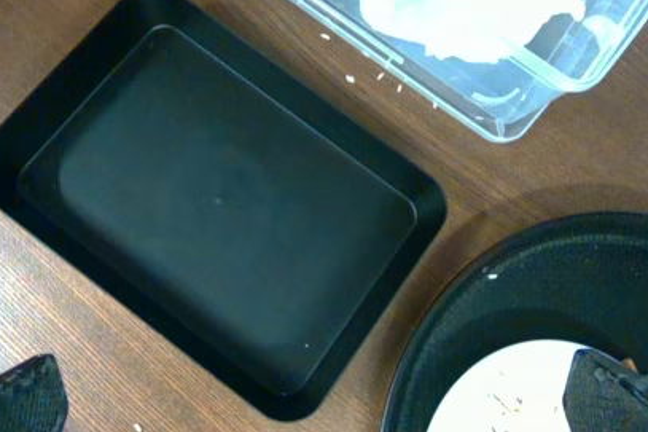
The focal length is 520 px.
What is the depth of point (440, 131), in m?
0.40
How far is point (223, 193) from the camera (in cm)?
37.6
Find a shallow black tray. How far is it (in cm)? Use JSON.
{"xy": [245, 219], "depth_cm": 37.4}
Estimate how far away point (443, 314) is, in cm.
36.1
